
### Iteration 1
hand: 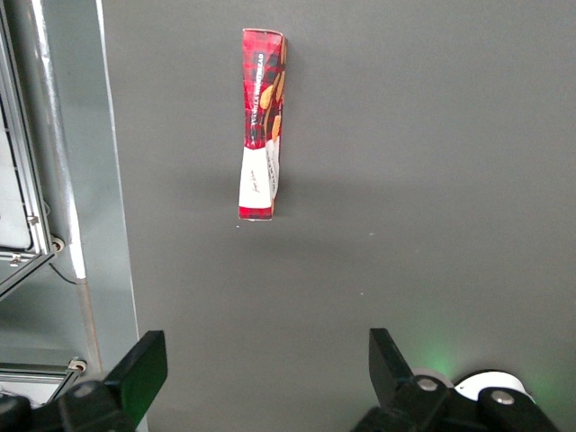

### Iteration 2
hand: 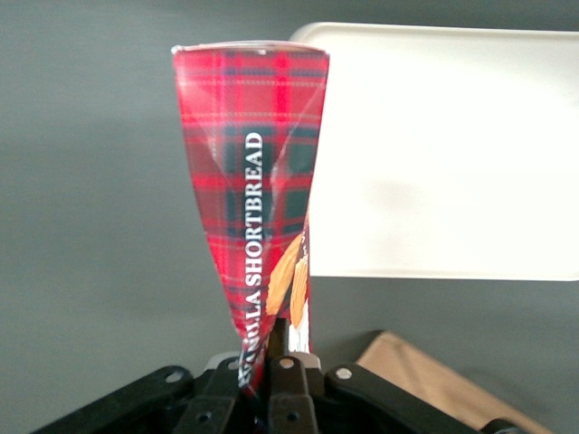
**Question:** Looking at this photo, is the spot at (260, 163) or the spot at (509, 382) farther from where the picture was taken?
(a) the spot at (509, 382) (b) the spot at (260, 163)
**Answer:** a

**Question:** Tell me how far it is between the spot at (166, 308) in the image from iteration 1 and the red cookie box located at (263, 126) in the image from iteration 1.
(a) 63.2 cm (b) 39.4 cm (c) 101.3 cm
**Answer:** b

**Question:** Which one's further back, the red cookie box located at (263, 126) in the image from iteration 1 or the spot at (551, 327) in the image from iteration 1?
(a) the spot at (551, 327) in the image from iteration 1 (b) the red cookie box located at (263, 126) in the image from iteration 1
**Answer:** a

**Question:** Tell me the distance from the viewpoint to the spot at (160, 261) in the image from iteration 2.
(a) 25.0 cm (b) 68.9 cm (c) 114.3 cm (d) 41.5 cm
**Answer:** d

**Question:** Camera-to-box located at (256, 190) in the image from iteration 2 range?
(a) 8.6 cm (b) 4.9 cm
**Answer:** a

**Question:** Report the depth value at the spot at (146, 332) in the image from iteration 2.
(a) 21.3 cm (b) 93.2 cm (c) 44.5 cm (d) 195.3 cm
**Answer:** c

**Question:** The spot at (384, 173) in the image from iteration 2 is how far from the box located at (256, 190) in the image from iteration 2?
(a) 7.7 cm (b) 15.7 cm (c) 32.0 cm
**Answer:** c

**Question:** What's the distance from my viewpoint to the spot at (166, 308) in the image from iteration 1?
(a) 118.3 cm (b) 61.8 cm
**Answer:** b

